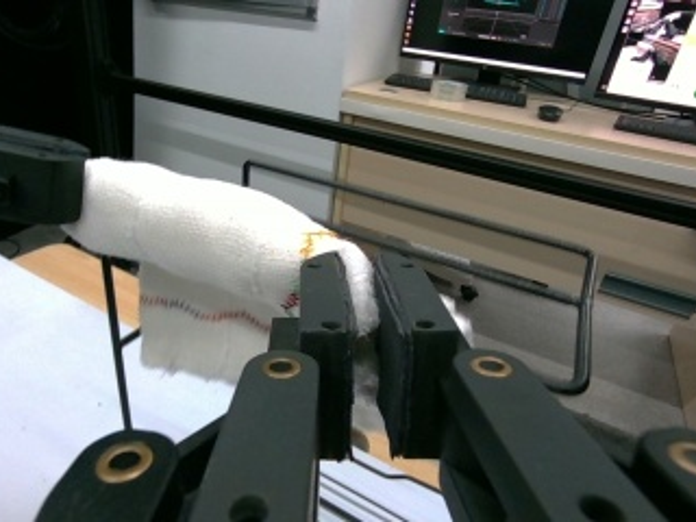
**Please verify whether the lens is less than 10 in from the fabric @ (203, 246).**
Yes.

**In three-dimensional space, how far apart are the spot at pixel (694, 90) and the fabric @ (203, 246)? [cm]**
159.3 cm.

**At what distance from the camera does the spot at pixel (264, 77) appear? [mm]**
1459 mm.

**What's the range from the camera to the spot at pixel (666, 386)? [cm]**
154.7 cm.

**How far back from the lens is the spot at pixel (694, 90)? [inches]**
51.8 in.

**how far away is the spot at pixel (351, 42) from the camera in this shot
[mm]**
1335 mm.

